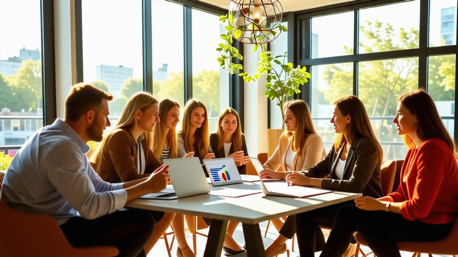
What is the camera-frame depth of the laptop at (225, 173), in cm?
291.2
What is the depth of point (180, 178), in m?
2.42
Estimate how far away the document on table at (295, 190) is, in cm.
255.3
